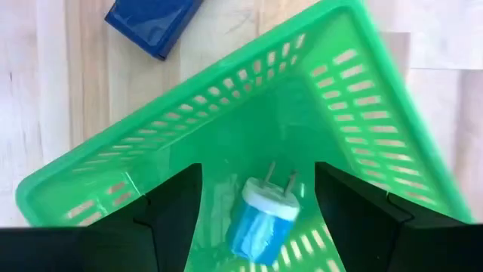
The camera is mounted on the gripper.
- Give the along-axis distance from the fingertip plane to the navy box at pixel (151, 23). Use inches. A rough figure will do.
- 2 inches ahead.
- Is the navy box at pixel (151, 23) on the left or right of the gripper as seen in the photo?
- Left for the navy box at pixel (151, 23).
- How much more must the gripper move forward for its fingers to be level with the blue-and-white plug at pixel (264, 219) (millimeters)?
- It's 14 millimeters.
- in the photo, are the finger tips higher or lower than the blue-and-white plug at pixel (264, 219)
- The finger tips are higher in the photo.
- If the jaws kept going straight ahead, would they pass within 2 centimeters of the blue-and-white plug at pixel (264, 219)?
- Nope.
